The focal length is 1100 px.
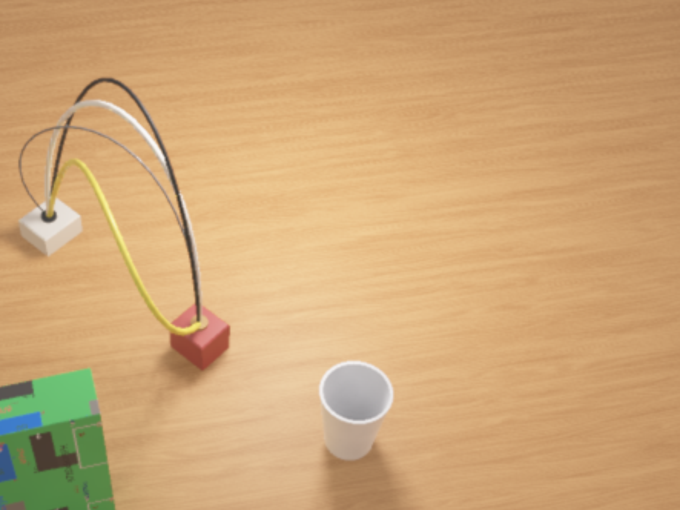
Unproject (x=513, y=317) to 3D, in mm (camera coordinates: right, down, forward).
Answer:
(230, 83, 1489)

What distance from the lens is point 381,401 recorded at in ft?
4.269

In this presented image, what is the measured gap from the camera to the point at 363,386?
131.5cm

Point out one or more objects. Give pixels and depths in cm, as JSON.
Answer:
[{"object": "cup", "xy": [353, 401], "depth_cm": 133.7}, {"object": "box", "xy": [22, 458], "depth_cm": 110.0}]

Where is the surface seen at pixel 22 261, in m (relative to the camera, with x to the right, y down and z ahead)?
(-0.434, 0.009, 1.479)

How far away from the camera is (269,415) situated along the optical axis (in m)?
1.356

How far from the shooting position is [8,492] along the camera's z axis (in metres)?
1.141

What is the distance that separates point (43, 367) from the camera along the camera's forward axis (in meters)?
1.372

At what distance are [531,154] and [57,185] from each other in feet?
2.353

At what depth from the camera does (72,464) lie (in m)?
1.139

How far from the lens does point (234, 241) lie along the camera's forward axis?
153.4 centimetres

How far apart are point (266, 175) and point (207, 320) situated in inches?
12.55

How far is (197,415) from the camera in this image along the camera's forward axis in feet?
4.420
